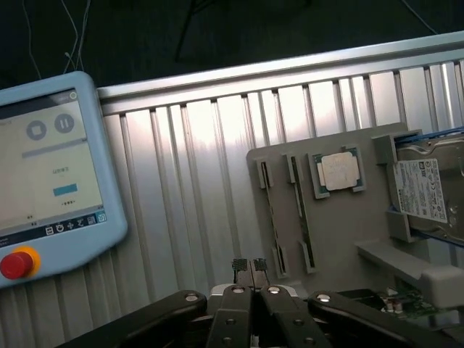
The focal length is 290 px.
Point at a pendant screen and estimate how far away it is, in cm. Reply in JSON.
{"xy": [43, 159], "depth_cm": 34.0}
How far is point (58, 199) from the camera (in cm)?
33.8
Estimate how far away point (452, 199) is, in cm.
25.4
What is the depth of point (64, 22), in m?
1.206
